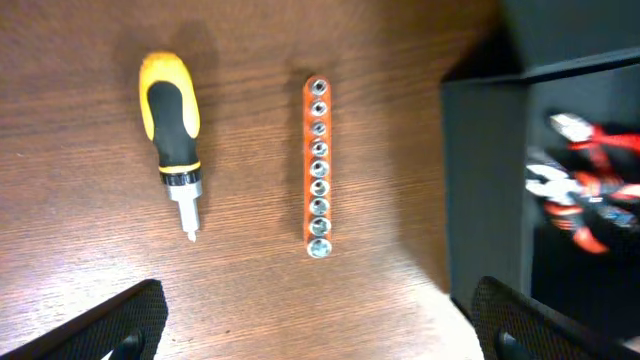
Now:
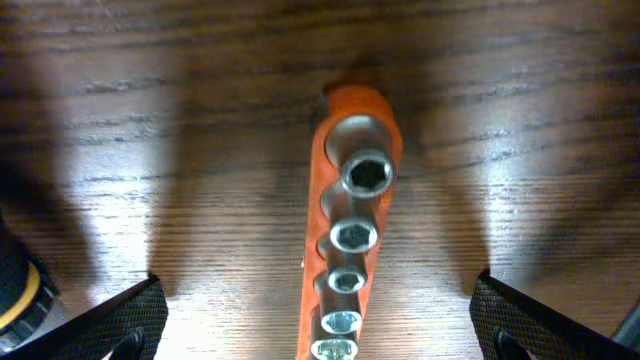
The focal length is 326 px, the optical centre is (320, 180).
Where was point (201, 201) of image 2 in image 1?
[266, 123]
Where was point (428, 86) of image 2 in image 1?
[336, 74]
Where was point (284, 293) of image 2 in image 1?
[297, 171]
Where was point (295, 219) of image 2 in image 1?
[300, 129]
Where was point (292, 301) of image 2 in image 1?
[300, 177]
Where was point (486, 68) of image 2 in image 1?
[351, 68]
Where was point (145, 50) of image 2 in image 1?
[254, 69]
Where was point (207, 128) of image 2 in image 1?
[270, 93]
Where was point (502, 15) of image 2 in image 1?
[351, 53]
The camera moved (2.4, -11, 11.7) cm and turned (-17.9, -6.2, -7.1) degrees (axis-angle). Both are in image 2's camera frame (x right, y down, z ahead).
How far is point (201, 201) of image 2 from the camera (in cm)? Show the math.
In image 1: (266, 123)
Lens distortion: small
Corrected for the turn = (266, 123) rotated by (17.9, 6.2, 7.1) degrees = (313, 5)
Disparity in y = 5 - 201 = -196 px
Pixels from centre = 5 - 180 = -175 px
Depth = (focal length * move down - pixels from centre * move ahead) / disparity = (326 * (-11) - (-175) * 11.7) / (-196) = (-3586 - (-2047.5)) / (-196) = -1538.5 / (-196) = 7.8 cm
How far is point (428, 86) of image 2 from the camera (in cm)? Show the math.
In image 1: (336, 74)
Lens distortion: small
Corrected for the turn = (336, 74) rotated by (17.9, 6.2, 7.1) degrees = (401, -53)
Disparity in y = -53 - 86 = -139 px
Pixels from centre = -53 - 180 = -233 px
Depth = (focal length * move down - pixels from centre * move ahead) / disparity = (326 * (-11) - (-233) * 11.7) / (-139) = (-3586 - (-2726.1)) / (-139) = -859.9 / (-139) = 6.2 cm
